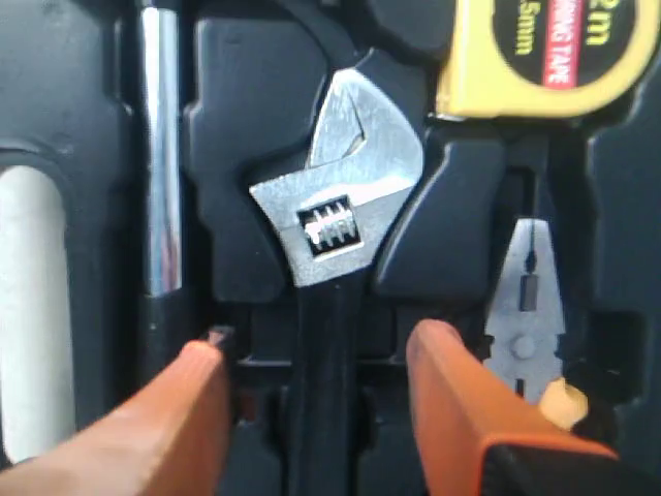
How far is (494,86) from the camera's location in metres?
0.14

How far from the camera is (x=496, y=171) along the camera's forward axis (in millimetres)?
142

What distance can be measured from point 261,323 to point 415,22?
96 mm

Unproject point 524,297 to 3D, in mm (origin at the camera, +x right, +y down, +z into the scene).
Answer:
(58, 21, 154)

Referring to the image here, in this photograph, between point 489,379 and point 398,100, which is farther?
point 398,100

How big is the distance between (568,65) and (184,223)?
0.369 ft

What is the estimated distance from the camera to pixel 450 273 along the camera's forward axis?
14.6 cm

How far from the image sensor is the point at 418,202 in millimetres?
142

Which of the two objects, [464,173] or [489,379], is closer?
[489,379]

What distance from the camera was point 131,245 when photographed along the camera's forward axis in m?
0.14

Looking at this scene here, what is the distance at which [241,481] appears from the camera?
5.99 inches

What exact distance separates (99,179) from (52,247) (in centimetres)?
2.3

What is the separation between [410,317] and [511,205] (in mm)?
46

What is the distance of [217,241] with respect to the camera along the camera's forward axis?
0.469 ft

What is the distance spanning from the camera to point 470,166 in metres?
0.14

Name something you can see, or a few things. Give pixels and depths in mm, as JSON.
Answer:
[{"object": "adjustable wrench", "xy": [335, 217], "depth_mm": 142}, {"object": "yellow tape measure", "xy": [548, 52], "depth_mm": 134}]

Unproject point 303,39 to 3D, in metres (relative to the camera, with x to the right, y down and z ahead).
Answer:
(-0.007, -0.050, 0.137)
